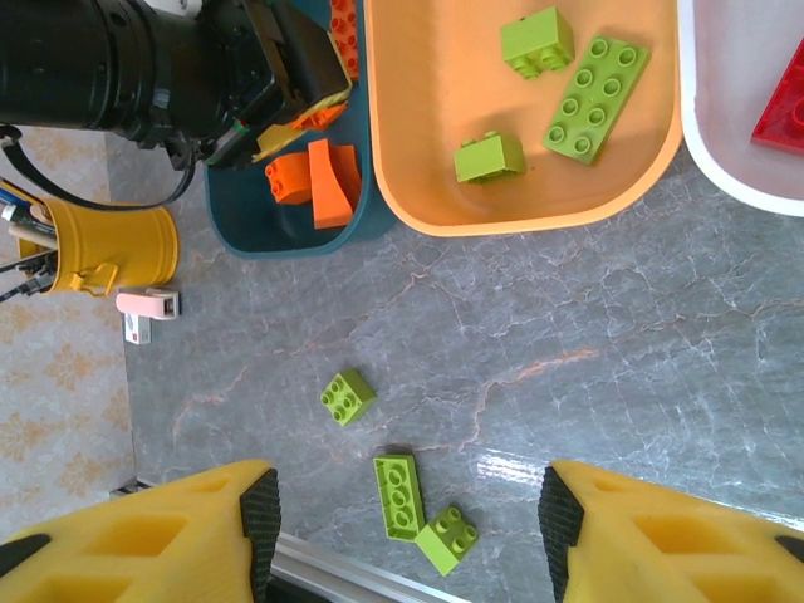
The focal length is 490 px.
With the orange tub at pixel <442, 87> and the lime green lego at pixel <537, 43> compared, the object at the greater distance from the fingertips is the orange tub.
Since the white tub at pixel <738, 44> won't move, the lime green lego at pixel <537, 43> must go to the right in the image to meet it.
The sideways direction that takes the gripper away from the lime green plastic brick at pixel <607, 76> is left.
